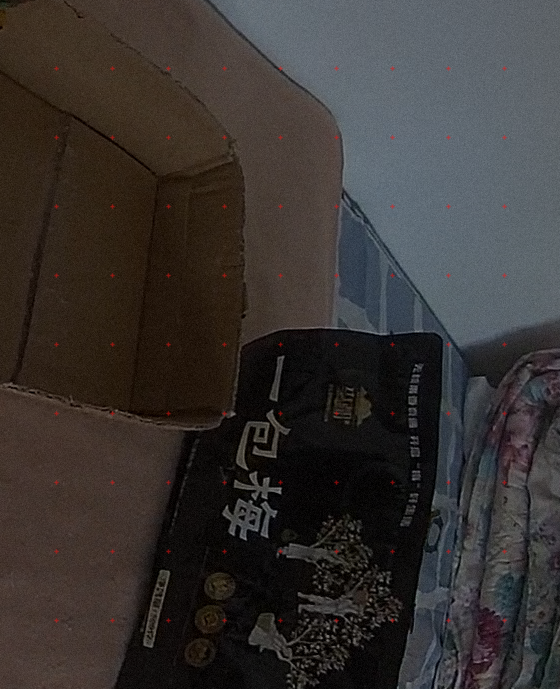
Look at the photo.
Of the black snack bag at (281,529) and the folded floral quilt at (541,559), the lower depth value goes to the black snack bag.
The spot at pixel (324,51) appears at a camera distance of 529mm.
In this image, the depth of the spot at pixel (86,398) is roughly 301mm.
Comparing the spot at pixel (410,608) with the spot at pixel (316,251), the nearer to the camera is the spot at pixel (410,608).
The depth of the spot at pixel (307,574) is 318mm.
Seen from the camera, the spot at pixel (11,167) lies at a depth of 270mm.
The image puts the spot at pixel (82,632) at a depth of 291mm.
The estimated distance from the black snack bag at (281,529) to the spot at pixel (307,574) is 31mm.
